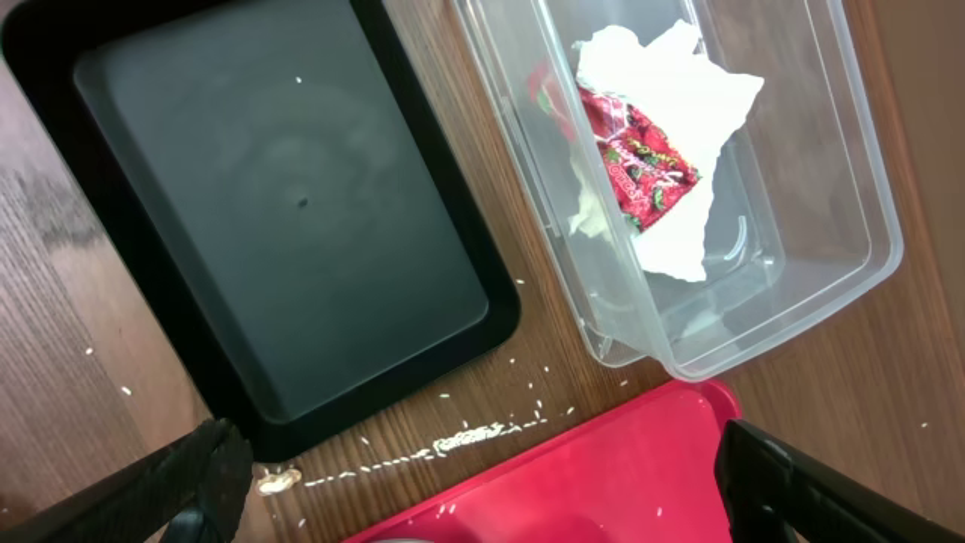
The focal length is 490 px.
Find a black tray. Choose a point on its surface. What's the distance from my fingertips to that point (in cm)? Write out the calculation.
Where the fingertips would meet: pixel (478, 446), depth ≈ 9.5 cm
Black tray: pixel (269, 178), depth ≈ 30.5 cm
Forward = object depth − fingertip depth = 30.5 − 9.5 = 21.0 cm
Right of the fingertips ≈ -13.3 cm
Down from the fingertips ≈ -9.3 cm
Distance = √(forward² + right² + down²) = √(21.0² + (-13.3)² + (-9.3)²) = 26.5 cm
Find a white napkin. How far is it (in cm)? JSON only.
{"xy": [695, 98], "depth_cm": 33.8}
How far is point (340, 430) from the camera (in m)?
0.32
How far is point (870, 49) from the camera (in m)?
0.43
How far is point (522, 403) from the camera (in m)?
0.35
